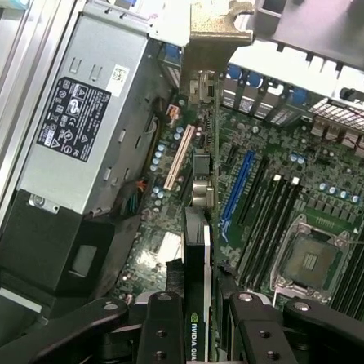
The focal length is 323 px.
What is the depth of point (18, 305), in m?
0.306
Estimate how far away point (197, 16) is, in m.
0.114
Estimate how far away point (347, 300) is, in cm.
38.9
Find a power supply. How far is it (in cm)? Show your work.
Position in the image: (91, 132)
Edges: (65, 206), (135, 16)
Size in pixels = √((135 - 65)² + (206 - 16)²) = 202 px
Actual size ≈ 17.5 cm
Depth = focal length · actual size / size in pixels = 323 · 17.5 / 202 = 28.0 cm
